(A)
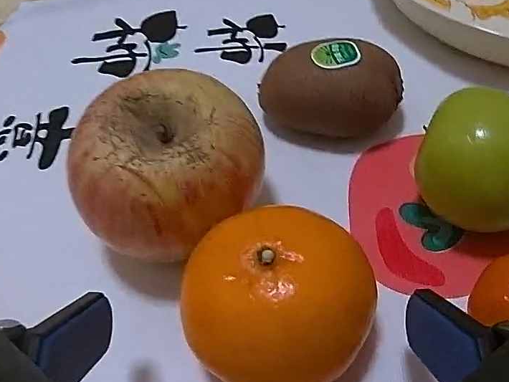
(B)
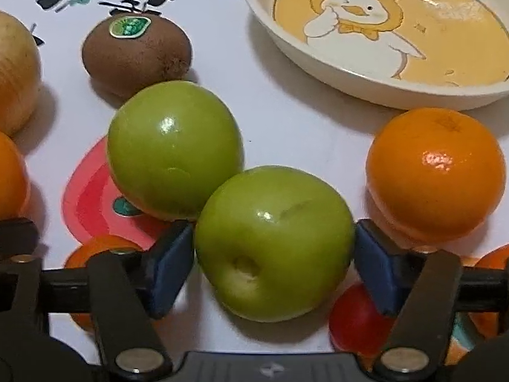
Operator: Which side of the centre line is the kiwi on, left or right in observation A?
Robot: right
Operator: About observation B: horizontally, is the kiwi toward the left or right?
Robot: left
